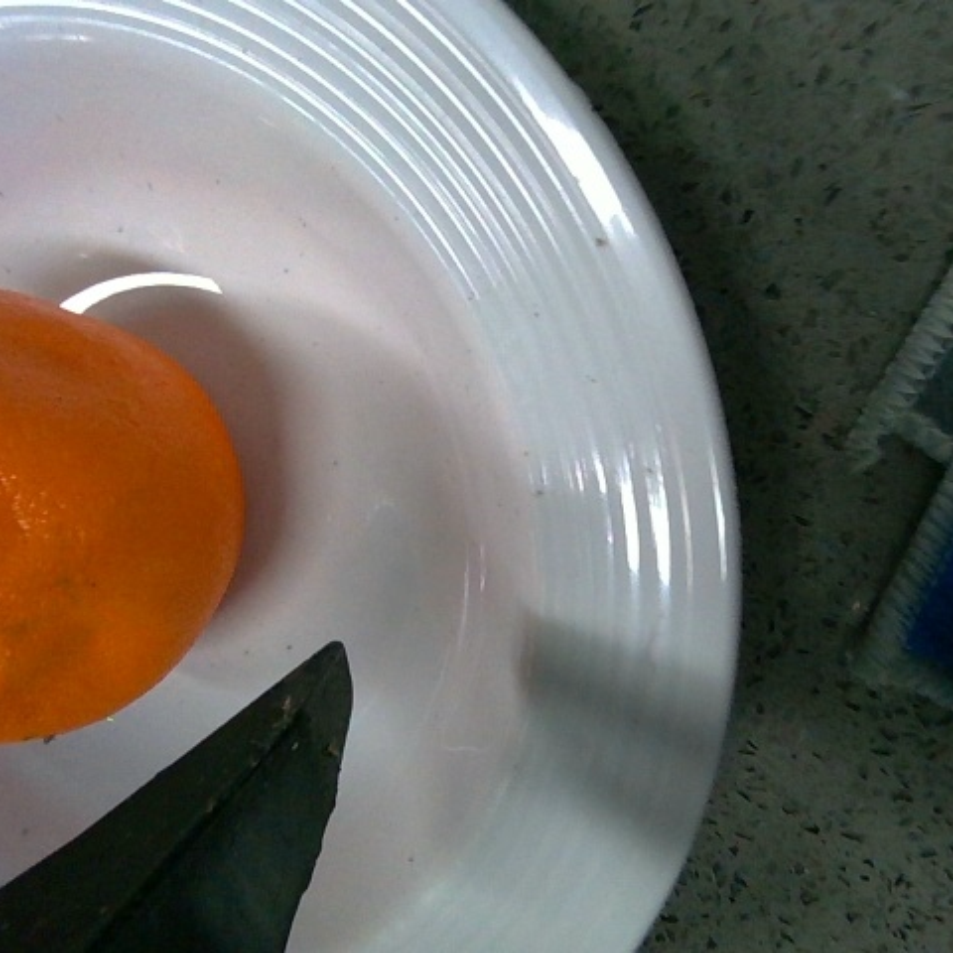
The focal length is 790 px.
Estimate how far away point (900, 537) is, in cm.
12.8
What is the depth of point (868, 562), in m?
0.130
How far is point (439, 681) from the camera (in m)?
0.138
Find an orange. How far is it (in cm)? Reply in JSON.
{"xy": [100, 491], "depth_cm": 10.8}
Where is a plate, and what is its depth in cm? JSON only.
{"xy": [447, 356], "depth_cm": 12.5}
